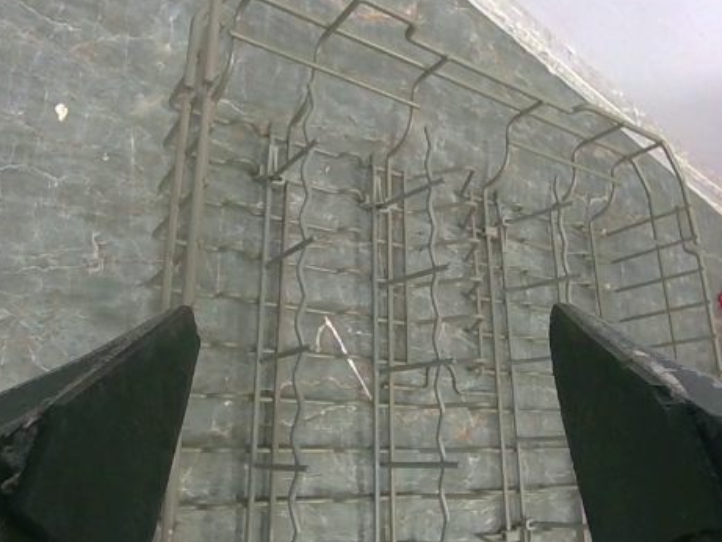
Need the closer of the spot at pixel (x=223, y=487) and the spot at pixel (x=251, y=171) to the camera. Answer: The spot at pixel (x=223, y=487)
Find the distance between the spot at pixel (x=699, y=306) and the camera. Answer: Approx. 27 inches
Which has the lower depth value, the spot at pixel (x=238, y=271) or the spot at pixel (x=473, y=375)? Answer: The spot at pixel (x=238, y=271)
Work out which of the spot at pixel (x=207, y=262) and the spot at pixel (x=259, y=65) is closer to the camera. Answer: The spot at pixel (x=207, y=262)
If I drew a straight line from the spot at pixel (x=259, y=65) to the spot at pixel (x=238, y=271), how long would it be? Answer: Approx. 6 inches
How distant is the spot at pixel (x=223, y=487) from the spot at pixel (x=251, y=171)? Answer: Approx. 8 inches
